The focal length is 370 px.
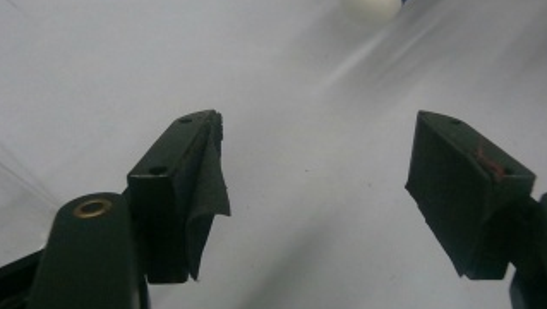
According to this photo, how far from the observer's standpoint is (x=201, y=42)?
0.613ft

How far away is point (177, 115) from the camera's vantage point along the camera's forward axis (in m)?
0.168

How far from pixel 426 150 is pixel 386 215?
0.215 ft

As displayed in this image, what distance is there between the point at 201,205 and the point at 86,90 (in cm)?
11.7

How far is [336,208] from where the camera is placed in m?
0.152

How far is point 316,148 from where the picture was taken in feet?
0.538

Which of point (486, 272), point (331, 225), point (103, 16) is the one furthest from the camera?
point (103, 16)

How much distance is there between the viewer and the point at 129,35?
0.186m

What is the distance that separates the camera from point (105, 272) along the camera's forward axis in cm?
5.9

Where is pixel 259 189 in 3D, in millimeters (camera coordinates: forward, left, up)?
(155, 5, -15)

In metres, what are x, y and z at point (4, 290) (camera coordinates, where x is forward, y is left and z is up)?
(0.066, 0.046, -0.023)

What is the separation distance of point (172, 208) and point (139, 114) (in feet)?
0.342

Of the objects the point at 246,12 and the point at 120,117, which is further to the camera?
the point at 246,12

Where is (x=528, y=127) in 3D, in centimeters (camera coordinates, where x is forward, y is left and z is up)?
(17.4, -12.6, 1.3)

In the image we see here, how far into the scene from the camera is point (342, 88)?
0.179 metres

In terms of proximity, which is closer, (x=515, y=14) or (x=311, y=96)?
(x=311, y=96)

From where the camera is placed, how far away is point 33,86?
171 mm

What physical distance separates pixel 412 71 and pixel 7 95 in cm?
18.7

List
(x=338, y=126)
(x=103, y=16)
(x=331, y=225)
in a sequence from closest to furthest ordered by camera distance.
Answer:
(x=331, y=225), (x=338, y=126), (x=103, y=16)

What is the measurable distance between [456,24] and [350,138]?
99 mm

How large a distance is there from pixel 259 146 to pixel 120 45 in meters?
0.085

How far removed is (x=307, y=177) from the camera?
158 millimetres

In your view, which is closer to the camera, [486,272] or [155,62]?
[486,272]
